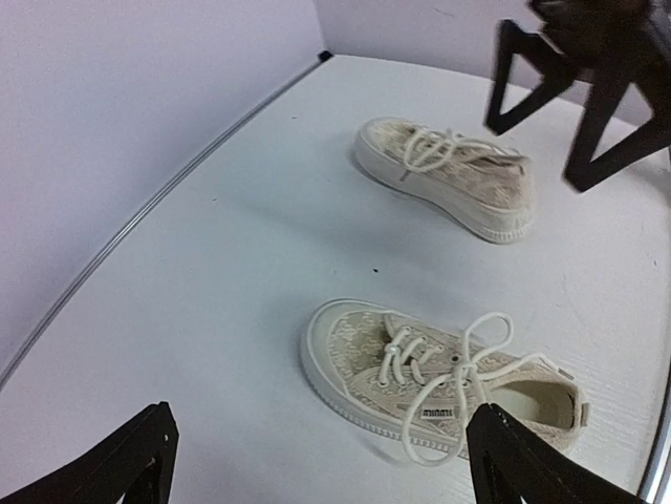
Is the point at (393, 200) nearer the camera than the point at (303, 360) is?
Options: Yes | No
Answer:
No
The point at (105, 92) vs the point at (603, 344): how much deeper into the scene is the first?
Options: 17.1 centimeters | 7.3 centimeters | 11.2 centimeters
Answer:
17.1 centimeters
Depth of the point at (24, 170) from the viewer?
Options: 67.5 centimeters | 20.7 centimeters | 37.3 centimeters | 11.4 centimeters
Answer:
37.3 centimeters
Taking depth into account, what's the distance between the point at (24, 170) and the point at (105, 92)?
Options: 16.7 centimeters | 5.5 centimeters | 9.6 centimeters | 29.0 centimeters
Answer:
16.7 centimeters
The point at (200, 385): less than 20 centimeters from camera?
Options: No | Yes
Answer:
No
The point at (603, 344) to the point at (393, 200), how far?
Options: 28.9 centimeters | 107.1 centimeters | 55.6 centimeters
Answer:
28.9 centimeters
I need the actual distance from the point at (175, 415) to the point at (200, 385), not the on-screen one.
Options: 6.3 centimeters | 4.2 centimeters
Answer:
4.2 centimeters
